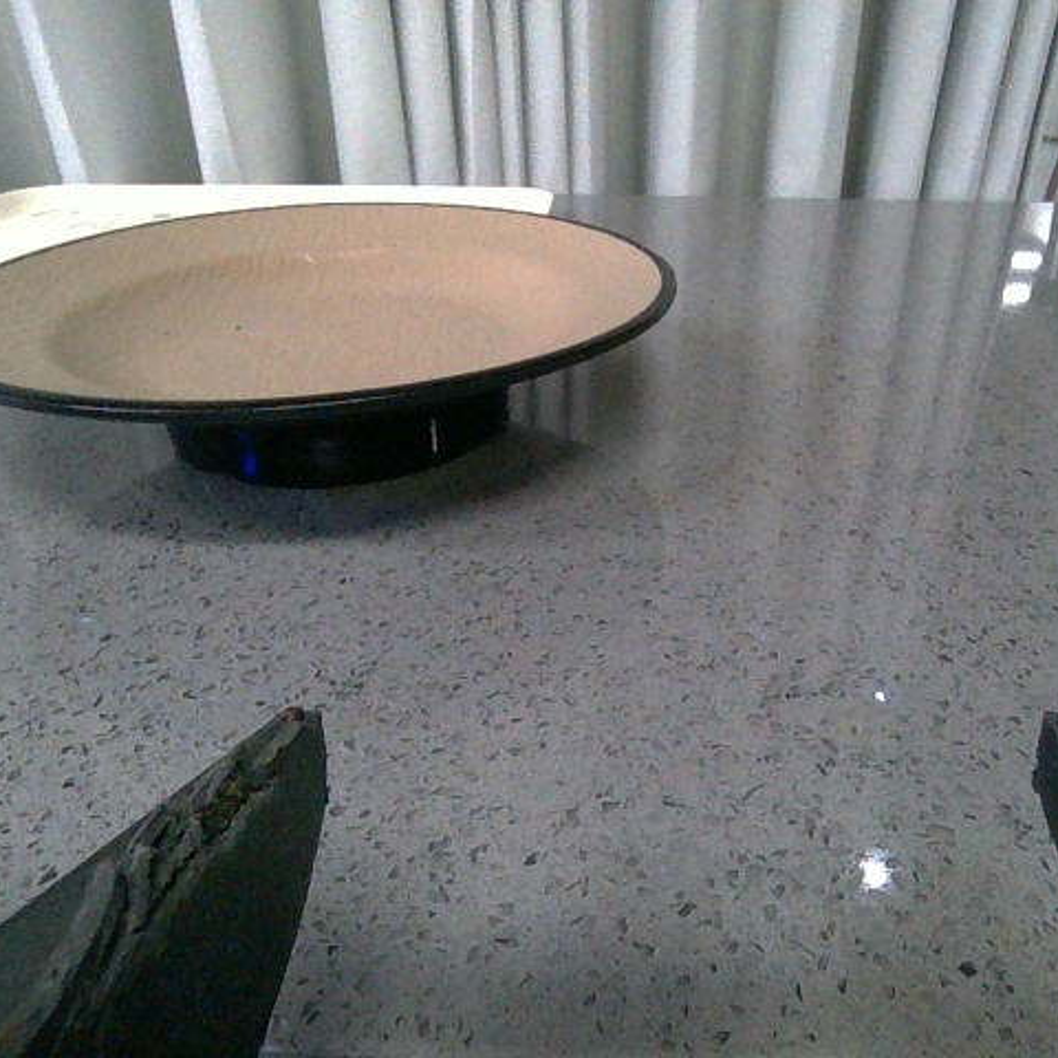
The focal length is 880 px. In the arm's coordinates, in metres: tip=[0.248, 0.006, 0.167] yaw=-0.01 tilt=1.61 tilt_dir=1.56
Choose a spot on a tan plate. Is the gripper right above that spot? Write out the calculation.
Tan plate: pixel (289, 309)
Spot straight below the gripper: (657, 991)
Gap right in the image ≈ -0.122 m
Gap up in the image ≈ 0.253 m
Image right, in the arm's axes = (cos(yaw), sin(yaw)) = (cos(-0.01), sin(-0.01)) = (1.000, -0.010)
Image up, in the arm's axes = (-sin(yaw), cos(yaw)) = (0.010, 1.000)
Move = gap right × image right + gap up × image up = -0.122 × (1.000, -0.010) + 0.253 × (0.010, 1.000) = (-0.119, 0.254) m
Goal = tip + move = (0.248, 0.006) + (-0.119, 0.254) = (0.129, 0.260) m
Distance to move = √((-0.119)² + 0.254²) = 0.280 m
Lined up (within 0.02 m)? 0.280 ≥ 0.02, so no
